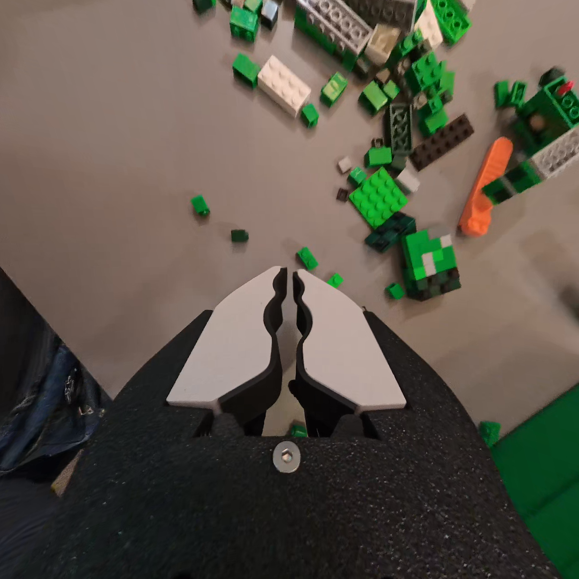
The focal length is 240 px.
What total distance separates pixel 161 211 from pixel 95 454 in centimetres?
15.4

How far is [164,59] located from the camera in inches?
6.22

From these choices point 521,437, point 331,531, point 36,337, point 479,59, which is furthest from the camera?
point 36,337

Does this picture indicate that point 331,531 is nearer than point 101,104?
Yes

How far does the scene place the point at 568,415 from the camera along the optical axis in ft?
0.64

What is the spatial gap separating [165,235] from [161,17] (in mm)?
137

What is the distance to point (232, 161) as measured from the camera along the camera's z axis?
0.17 m

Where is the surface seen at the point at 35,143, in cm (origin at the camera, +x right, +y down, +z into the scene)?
(-16.4, -9.4, 15.7)

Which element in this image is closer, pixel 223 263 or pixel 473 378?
pixel 223 263

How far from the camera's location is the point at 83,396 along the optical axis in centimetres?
29.7

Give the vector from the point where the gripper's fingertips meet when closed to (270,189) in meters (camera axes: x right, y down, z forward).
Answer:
(-0.014, -0.062, 0.030)

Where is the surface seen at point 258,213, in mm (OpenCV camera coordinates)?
(-22, -55, 174)

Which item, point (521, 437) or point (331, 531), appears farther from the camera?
point (521, 437)

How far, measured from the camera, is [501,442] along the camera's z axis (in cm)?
20.8

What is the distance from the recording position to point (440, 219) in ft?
0.61

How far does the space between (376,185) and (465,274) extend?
101 mm

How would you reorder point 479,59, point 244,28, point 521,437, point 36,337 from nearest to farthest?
point 244,28 < point 479,59 < point 521,437 < point 36,337

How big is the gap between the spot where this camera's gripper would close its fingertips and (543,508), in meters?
0.23

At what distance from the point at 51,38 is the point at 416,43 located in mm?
229

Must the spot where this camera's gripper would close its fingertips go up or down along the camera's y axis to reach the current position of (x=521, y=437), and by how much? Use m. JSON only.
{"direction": "down", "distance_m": 0.132}

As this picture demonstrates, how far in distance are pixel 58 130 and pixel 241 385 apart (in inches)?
8.22

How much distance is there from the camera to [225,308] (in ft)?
0.31

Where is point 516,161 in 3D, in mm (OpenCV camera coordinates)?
(172, -97, 185)

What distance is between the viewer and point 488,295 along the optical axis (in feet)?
0.64

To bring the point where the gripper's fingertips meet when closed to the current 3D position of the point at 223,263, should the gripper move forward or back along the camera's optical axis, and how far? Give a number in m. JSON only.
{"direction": "forward", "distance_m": 0.033}

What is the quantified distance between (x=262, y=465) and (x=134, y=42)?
9.43 inches

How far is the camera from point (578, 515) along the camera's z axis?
147mm
